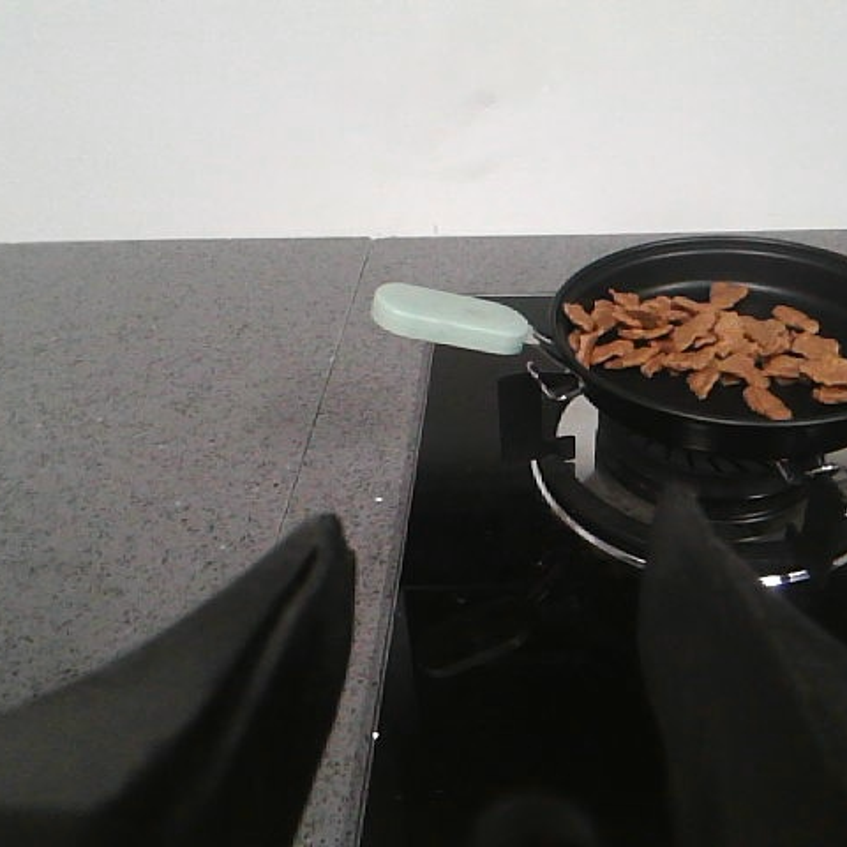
- From the camera, how far is the pale green handle at pixel <420, 313>?
1. 662 mm 2. 340 mm
- 2
- Before I go further, how long is the pale green handle at pixel <420, 313>?
1. 65 mm 2. 112 mm
- 1
